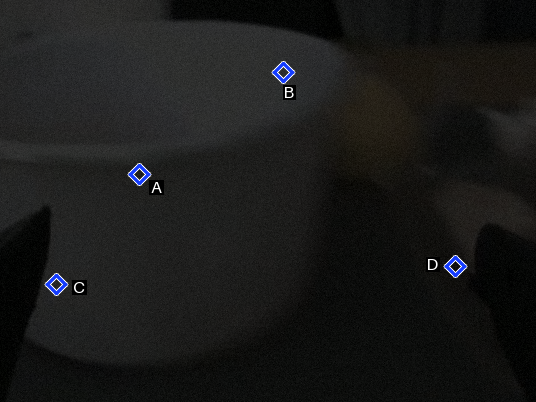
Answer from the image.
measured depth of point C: 235 mm
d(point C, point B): 184 mm
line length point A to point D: 206 mm
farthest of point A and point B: point B
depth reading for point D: 335 mm
